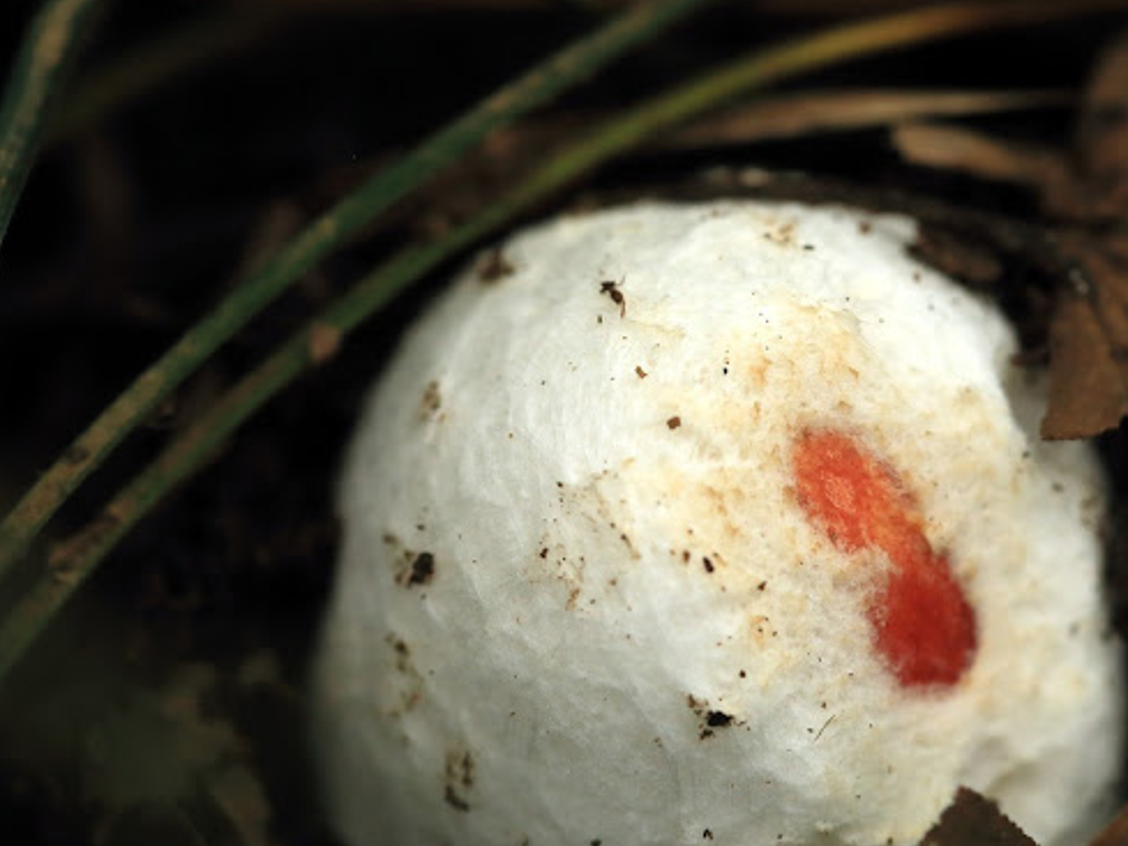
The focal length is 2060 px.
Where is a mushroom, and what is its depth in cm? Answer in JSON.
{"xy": [709, 575], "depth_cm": 7.0}
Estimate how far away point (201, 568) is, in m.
0.084
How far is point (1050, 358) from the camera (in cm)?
7.8
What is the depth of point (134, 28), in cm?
10.3
